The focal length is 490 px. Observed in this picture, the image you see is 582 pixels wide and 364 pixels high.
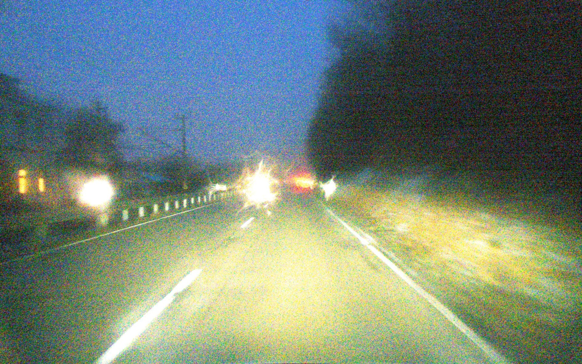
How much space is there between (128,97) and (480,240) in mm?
12201

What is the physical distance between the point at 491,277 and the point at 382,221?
8920 millimetres

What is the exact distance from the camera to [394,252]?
10.2 metres

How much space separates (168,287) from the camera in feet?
23.1

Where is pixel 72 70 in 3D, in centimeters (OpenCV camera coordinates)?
(-702, -327, 1543)

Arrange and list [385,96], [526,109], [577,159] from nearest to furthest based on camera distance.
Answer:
[577,159] → [526,109] → [385,96]

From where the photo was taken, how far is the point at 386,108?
29.3m

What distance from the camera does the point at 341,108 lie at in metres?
47.3

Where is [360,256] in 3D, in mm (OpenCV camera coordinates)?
(1318, 1508, 10012)

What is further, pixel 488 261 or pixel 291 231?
pixel 291 231

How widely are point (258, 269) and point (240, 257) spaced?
137cm

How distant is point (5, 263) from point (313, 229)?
8.86m

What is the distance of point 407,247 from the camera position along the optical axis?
34.7 feet

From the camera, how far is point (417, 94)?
22760mm

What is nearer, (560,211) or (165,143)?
(560,211)

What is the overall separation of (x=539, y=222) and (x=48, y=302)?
7.23m

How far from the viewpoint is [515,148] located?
496 inches

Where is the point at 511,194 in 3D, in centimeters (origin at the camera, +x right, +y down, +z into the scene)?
(421, 28, 956)

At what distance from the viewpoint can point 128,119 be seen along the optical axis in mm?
16110

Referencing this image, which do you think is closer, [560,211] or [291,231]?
[560,211]

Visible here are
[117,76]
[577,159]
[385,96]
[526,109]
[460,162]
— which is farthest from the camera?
[385,96]

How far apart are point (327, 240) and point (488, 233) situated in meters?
4.82

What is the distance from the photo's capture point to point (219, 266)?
336 inches
